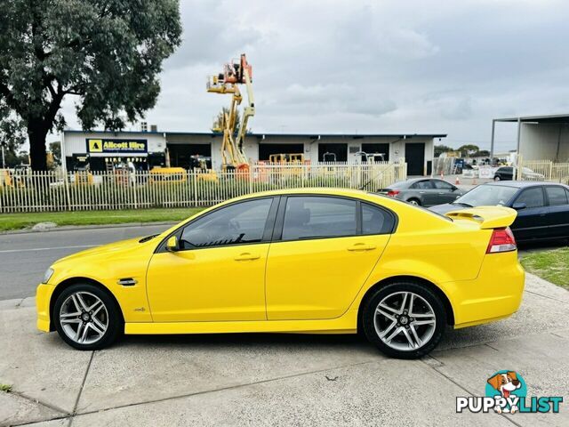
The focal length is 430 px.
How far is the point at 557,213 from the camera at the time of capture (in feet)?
29.1

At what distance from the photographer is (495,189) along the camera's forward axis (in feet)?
30.6

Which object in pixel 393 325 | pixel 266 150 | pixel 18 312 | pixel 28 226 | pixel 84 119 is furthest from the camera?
pixel 266 150

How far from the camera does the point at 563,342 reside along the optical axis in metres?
4.16

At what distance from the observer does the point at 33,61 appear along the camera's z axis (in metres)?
16.8

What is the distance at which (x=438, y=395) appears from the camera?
10.6 feet

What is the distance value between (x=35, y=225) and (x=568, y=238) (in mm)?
14741

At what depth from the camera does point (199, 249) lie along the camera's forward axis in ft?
13.3

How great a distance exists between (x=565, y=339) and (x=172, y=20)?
20.9m

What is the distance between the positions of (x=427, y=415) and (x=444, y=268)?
131 centimetres

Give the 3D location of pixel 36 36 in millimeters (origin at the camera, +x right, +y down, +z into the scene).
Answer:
(-9662, -6922, 16906)

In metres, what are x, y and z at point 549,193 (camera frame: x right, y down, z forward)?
(5.55, -0.42, 9.05)

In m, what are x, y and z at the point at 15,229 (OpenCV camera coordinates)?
(-8.37, 0.48, 13.48)

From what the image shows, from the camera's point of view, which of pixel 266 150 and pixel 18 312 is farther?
pixel 266 150

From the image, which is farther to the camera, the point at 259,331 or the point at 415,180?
the point at 415,180

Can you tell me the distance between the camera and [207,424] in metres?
2.92

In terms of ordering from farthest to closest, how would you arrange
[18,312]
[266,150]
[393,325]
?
1. [266,150]
2. [18,312]
3. [393,325]

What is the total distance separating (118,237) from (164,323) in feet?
27.4

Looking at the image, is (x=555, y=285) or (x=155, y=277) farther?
(x=555, y=285)

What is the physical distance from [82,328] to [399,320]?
9.89 ft

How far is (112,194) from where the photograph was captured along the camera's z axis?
62.9 feet

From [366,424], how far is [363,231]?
165cm

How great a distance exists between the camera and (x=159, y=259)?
405 cm
